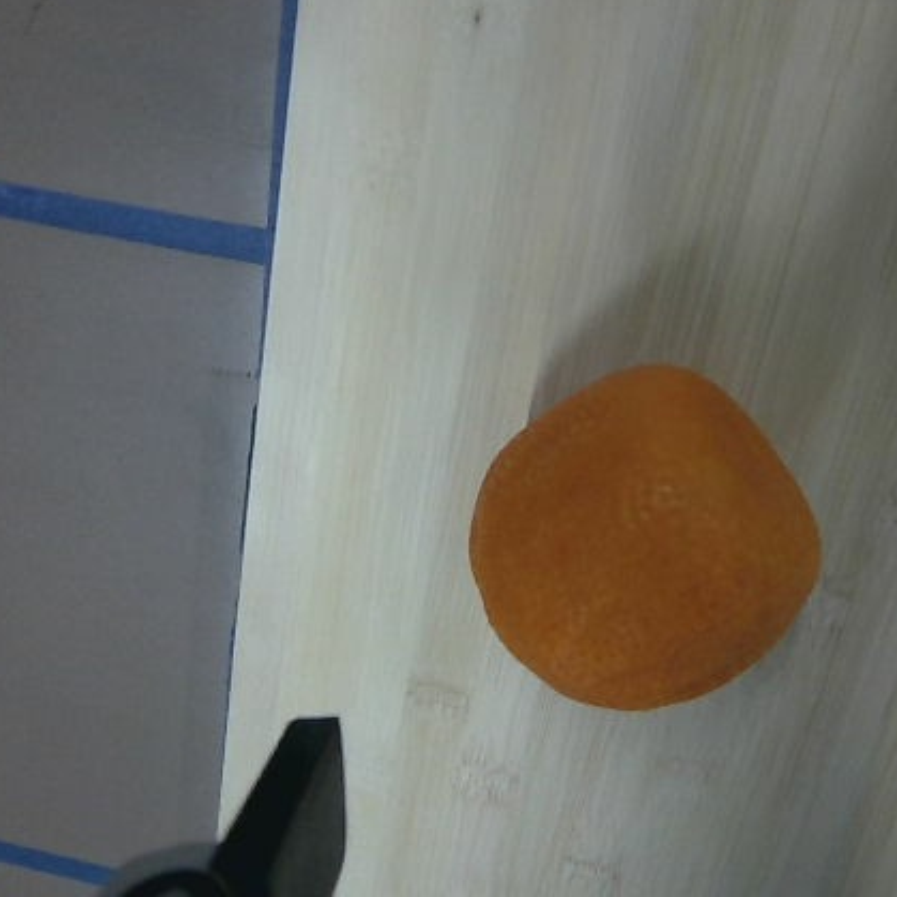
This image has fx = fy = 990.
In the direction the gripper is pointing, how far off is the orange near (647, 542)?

About 39 mm, forward only.

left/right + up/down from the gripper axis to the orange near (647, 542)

It's 5 mm right and 22 mm up in the gripper's frame.

